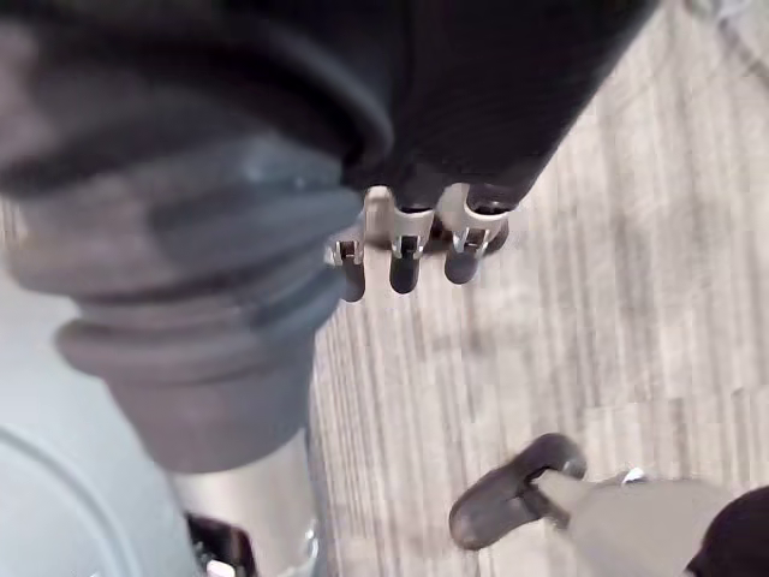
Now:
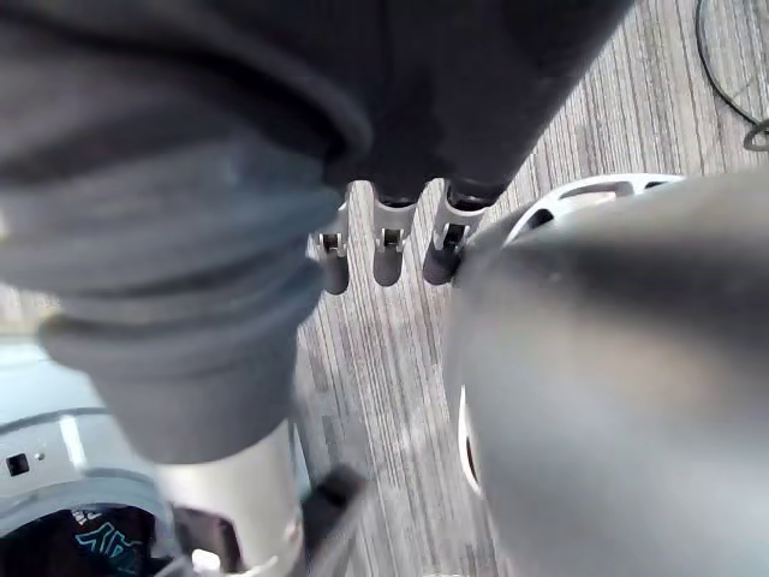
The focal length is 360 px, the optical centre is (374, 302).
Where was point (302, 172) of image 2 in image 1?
on the gripper
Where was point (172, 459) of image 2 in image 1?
on the gripper
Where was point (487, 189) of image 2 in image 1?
on the gripper
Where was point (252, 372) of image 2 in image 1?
on the gripper
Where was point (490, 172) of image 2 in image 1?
on the gripper
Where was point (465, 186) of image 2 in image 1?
on the gripper
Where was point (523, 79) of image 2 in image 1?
on the gripper
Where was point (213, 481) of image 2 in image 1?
on the gripper
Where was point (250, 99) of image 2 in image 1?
on the gripper
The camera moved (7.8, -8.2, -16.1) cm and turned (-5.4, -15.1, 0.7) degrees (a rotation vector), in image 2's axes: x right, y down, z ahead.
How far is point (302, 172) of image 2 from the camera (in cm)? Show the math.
Same point in image 1: it moves with the camera, so can't triangulate
Depth by eye ~ 5.0 cm
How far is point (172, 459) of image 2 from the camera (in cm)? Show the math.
Same point in image 1: it moves with the camera, so can't triangulate
Depth by eye ~ 6.1 cm
